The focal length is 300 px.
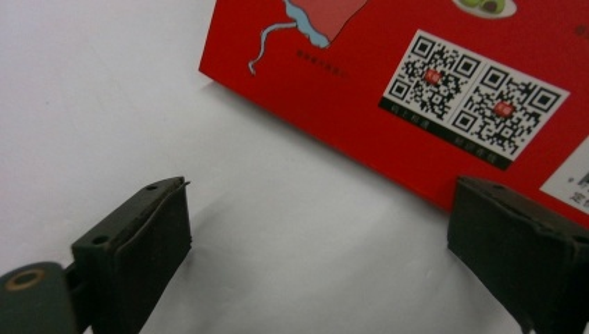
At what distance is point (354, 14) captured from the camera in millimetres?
97

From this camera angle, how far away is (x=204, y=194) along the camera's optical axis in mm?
109

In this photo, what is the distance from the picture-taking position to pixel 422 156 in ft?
0.311

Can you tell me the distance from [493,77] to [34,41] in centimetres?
19.5

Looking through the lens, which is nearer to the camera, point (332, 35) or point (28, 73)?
point (332, 35)

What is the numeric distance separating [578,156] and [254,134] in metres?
0.100

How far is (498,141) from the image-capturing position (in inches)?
3.27

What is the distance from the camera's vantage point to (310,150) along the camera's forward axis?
0.117 meters

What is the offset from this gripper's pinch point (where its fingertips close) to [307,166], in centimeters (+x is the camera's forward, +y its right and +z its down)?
(0.1, -0.5, -0.7)

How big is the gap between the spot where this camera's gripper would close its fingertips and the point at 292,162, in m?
0.014

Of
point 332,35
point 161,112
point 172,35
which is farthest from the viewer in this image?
point 172,35

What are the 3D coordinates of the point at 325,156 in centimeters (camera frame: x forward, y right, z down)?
(11.6, 1.3, -0.4)

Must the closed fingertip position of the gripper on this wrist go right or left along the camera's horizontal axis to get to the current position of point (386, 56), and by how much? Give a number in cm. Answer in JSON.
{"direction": "right", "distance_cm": 1.8}

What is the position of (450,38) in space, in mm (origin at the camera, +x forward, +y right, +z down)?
(87, 46, -37)

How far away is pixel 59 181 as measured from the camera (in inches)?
4.40

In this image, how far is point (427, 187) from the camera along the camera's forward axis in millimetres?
90

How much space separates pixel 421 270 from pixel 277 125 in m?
0.074

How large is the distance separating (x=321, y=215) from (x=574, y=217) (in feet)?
0.222

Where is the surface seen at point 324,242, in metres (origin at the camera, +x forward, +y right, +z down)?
(0.101, 0.010, 0.026)

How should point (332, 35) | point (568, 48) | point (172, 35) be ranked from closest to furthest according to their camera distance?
point (568, 48) < point (332, 35) < point (172, 35)

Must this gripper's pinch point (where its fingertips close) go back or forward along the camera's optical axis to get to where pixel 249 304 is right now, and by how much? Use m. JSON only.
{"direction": "back", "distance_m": 0.020}

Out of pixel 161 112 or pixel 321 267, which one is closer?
pixel 321 267

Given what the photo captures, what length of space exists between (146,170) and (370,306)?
3.62 inches

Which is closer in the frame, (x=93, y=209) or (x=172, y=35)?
(x=93, y=209)

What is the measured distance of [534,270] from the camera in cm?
5.8

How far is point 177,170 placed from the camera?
0.371 feet

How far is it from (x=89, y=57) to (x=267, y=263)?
0.417ft
